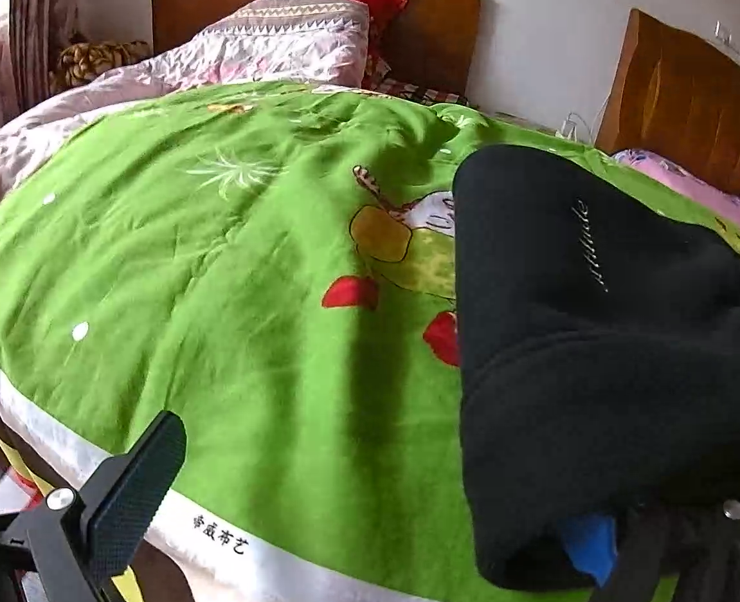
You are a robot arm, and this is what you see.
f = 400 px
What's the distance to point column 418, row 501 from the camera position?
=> The depth is 108 millimeters.
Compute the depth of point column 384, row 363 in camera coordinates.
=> 145 millimeters or so.
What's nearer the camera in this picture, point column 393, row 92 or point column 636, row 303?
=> Point column 636, row 303 is closest.
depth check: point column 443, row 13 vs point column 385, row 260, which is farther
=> Point column 443, row 13, I'd say.
